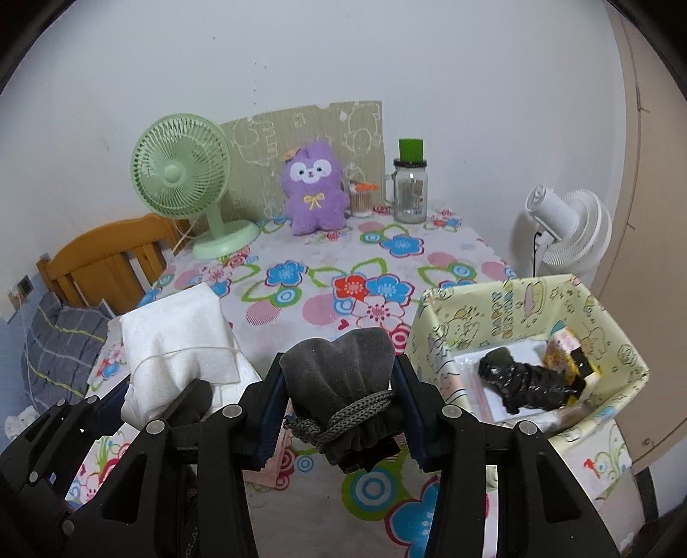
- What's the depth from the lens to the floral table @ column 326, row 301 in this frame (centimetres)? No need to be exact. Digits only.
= 37
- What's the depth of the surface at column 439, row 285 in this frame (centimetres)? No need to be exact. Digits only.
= 38
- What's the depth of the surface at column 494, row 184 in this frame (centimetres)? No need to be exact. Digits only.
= 64
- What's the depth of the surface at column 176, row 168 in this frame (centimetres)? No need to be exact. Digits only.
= 37
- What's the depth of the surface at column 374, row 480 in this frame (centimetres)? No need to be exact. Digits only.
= 18
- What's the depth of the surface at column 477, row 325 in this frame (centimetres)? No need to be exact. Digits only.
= 23
